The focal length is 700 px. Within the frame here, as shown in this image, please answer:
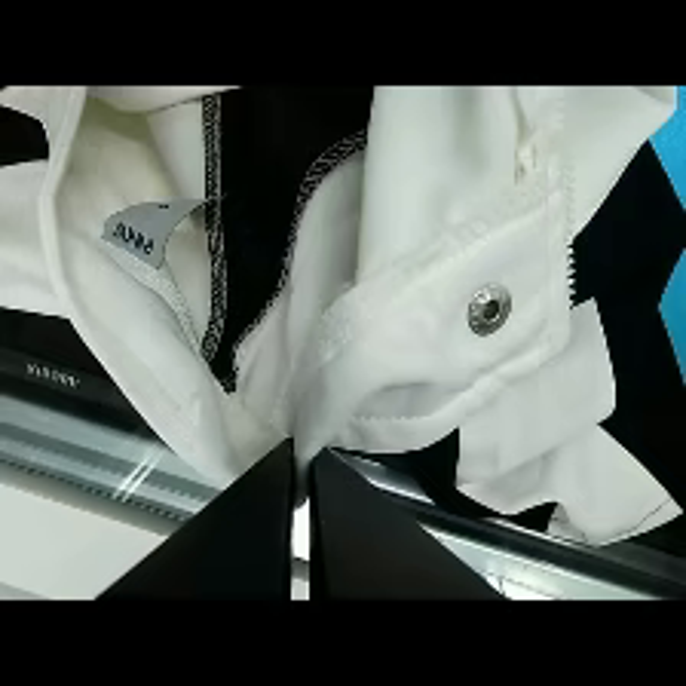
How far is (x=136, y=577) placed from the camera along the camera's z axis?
0.462 ft
